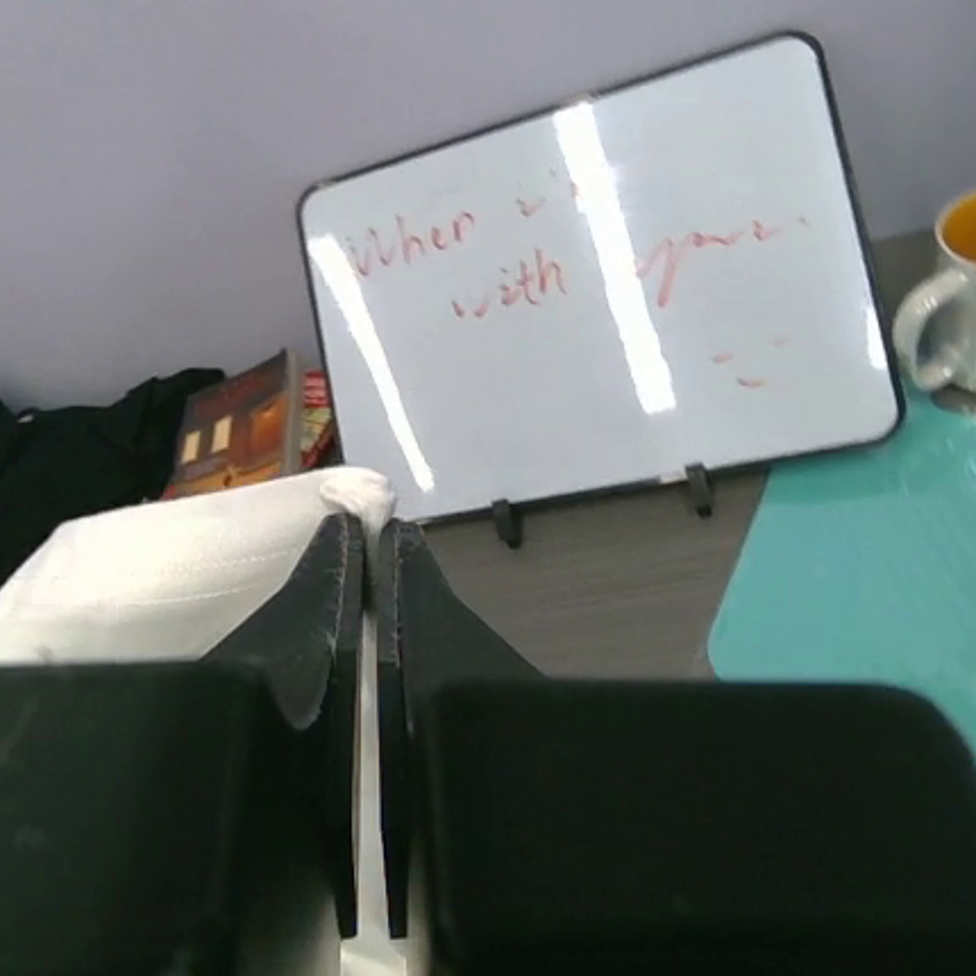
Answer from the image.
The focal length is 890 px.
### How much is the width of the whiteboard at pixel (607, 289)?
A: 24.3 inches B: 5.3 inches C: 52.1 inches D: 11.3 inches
D: 11.3 inches

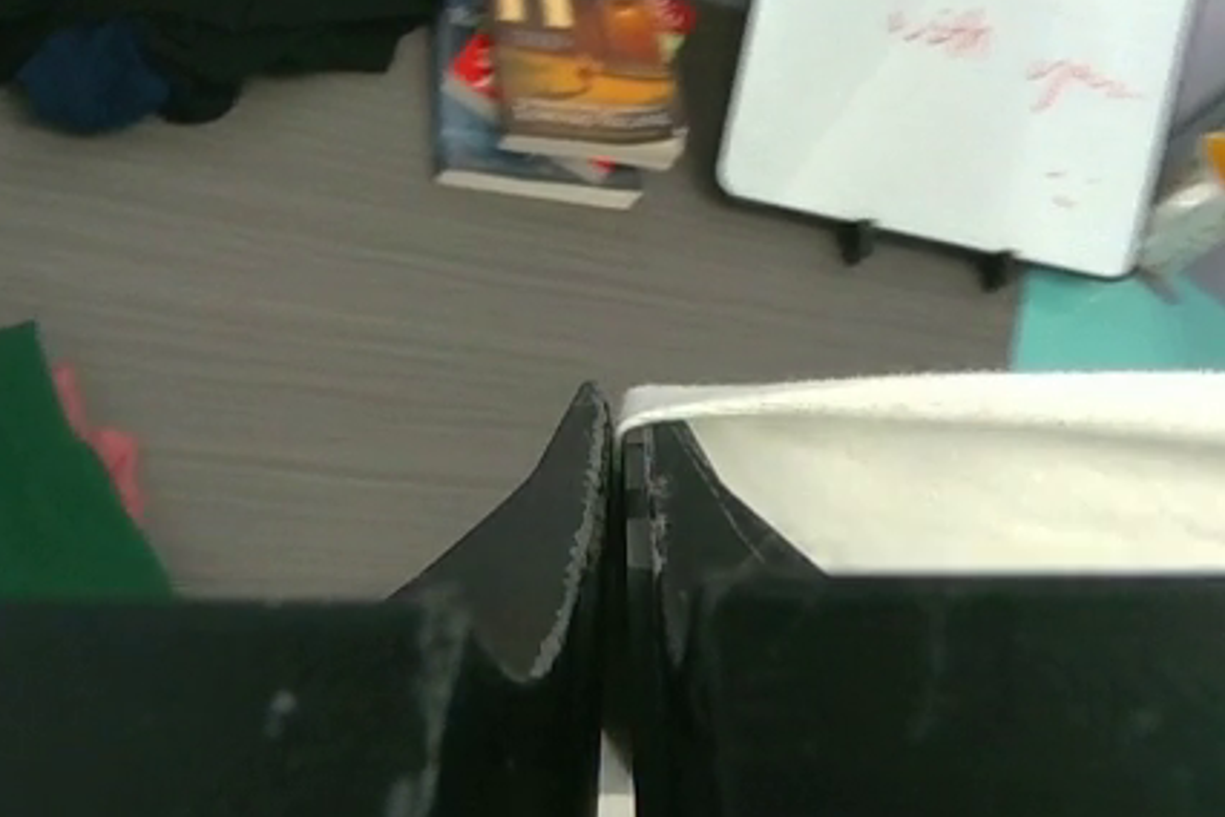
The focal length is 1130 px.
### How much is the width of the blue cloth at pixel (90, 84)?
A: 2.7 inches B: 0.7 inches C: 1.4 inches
A: 2.7 inches

